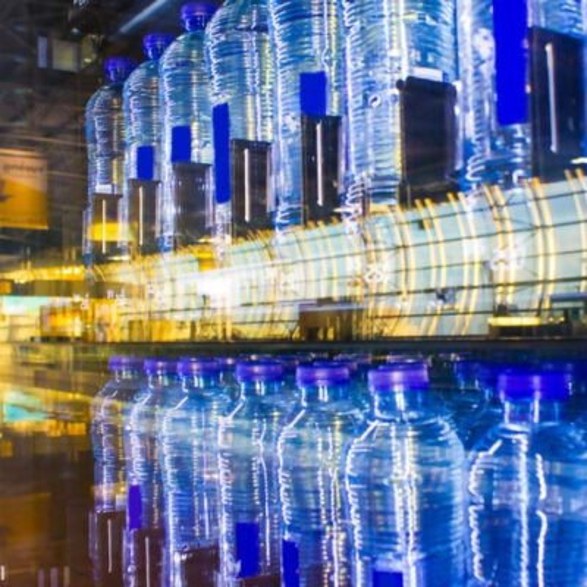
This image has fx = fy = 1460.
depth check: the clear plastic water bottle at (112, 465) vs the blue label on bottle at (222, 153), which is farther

the clear plastic water bottle

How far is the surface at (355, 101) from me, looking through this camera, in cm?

140 cm

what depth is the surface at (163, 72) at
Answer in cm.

184 cm

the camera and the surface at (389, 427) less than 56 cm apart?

nope

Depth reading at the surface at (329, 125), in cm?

140 cm

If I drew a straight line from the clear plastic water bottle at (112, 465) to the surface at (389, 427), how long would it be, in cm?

74 cm

